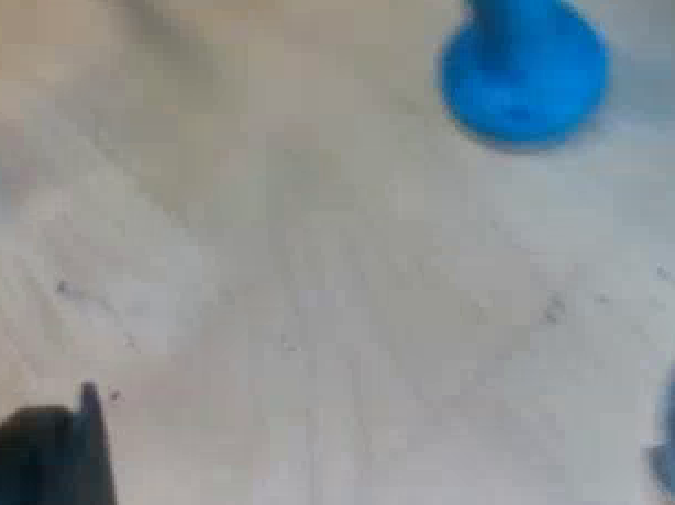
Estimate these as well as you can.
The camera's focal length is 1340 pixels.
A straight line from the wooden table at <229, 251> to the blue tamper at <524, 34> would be eleven centimetres long.
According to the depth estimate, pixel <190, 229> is forty-two centimetres from the camera.
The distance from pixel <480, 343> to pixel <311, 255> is six centimetres.
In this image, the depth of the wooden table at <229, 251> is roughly forty-one centimetres.
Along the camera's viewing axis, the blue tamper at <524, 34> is thirty-eight centimetres out.
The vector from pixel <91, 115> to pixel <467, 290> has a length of fifteen centimetres.
